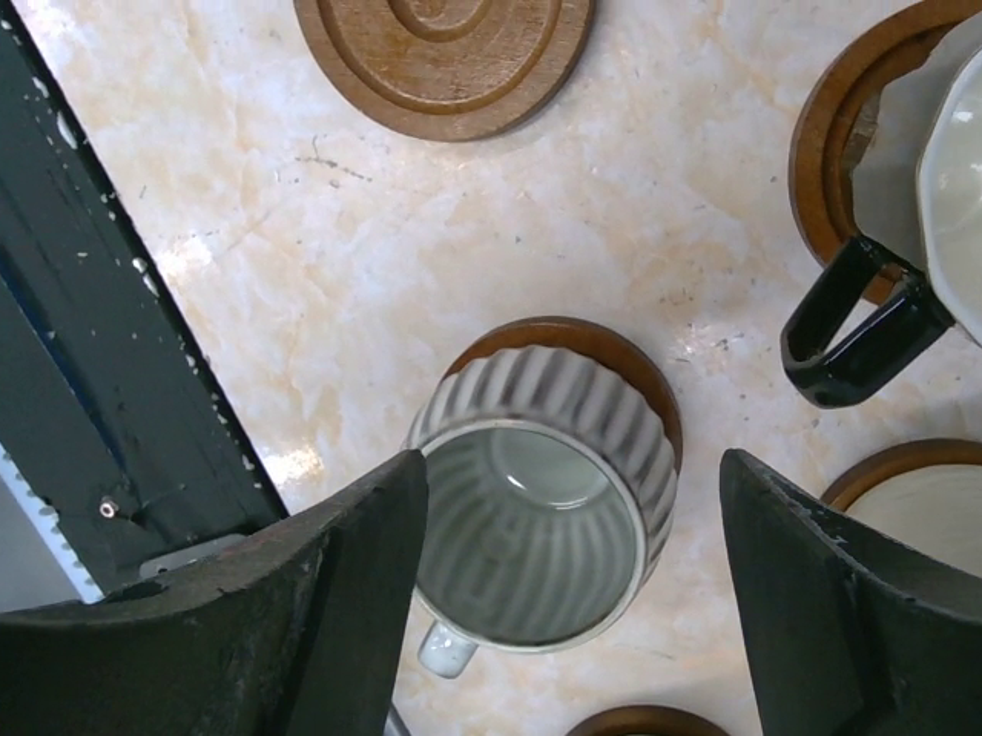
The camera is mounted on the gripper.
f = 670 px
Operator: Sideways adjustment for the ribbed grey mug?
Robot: 0.9 cm to the left.
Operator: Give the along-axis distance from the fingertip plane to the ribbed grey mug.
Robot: 4.8 cm.
